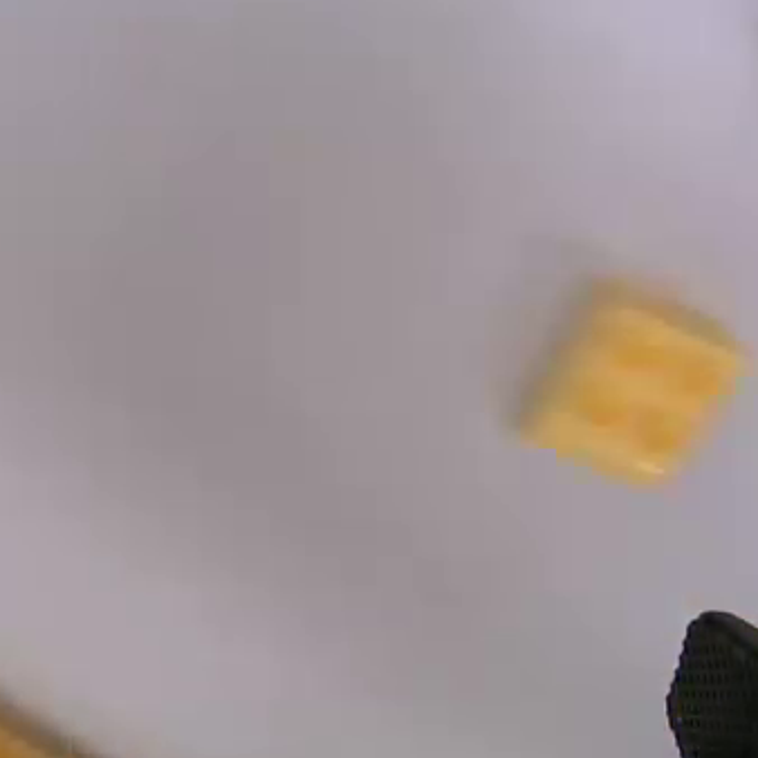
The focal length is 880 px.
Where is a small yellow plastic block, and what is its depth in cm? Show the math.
Pixel: (624, 402)
Opposite edges: (588, 463), (682, 308)
Apparent span = sqrt((682 - 588)**2 + (463 - 308)**2) = 181 px
Physical span ~ 4.4 cm
Depth = focal length * physical span / apparent span = 880 * 4.4 / 181 = 21.4 cm
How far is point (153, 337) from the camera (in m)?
0.246
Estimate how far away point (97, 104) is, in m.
0.222
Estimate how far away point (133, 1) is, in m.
0.210
